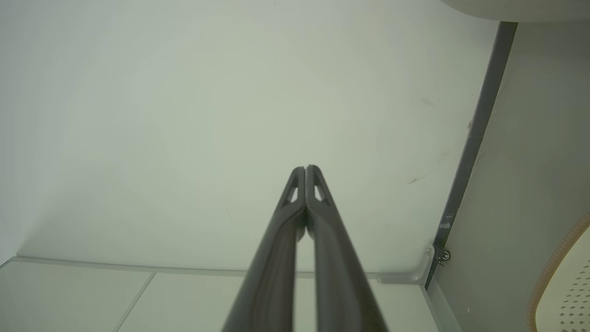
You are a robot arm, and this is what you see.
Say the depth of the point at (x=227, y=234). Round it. 0.91 m
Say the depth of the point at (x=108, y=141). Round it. 0.73 m
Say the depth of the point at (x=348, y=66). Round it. 0.63 m
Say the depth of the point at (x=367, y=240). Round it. 0.91 m
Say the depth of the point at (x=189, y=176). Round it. 0.79 m
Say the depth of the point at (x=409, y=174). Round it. 0.78 m
